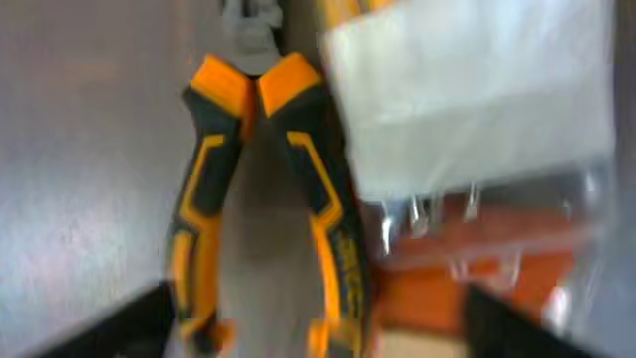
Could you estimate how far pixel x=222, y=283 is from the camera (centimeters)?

I'd say 14.3 centimeters.

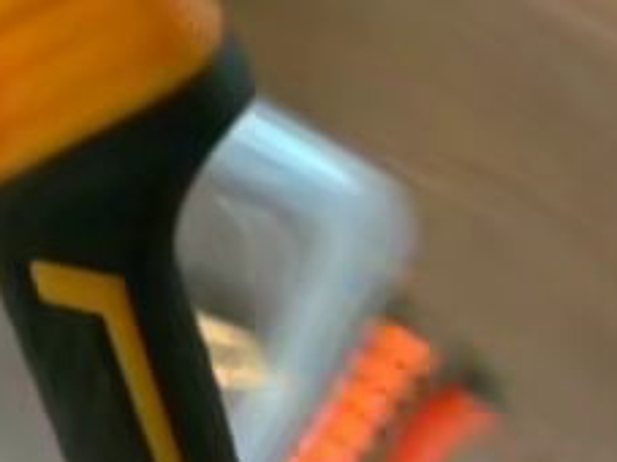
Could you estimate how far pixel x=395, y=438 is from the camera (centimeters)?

I'd say 38.1 centimeters.

